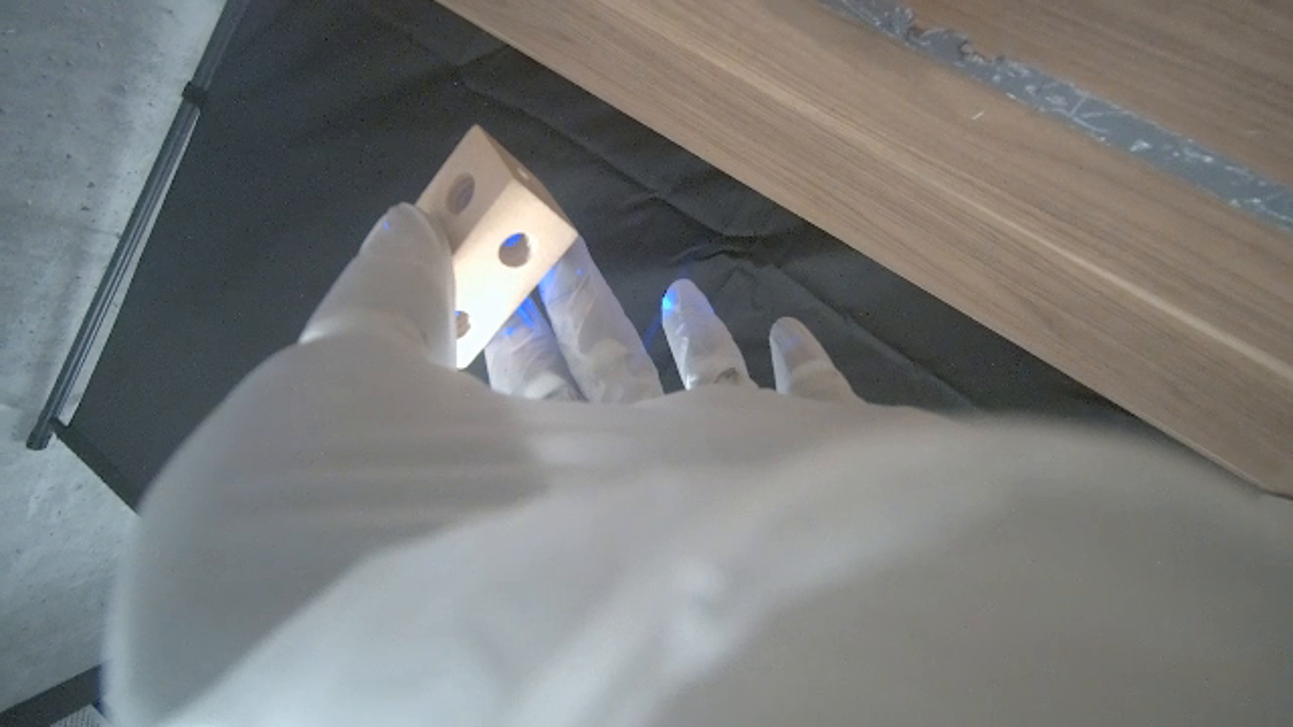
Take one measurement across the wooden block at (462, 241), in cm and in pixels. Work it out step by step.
Physical size ~ 3.8 cm
Edges: (416, 202), (525, 294)
Apparent size = sqrt((525 - 416)**2 + (294 - 202)**2) = 143 px
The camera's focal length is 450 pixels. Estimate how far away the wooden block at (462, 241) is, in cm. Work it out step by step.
Distance = focal length * physical size / apparent size = 450 * 3.8 / 143 = 12.0 cm
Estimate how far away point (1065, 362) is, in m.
0.403
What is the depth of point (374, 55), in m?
0.578
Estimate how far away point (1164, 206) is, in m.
0.209
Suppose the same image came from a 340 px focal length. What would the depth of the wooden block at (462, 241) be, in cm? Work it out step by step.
Distance = focal length * physical size / apparent size = 340 * 3.8 / 143 = 9.0 cm
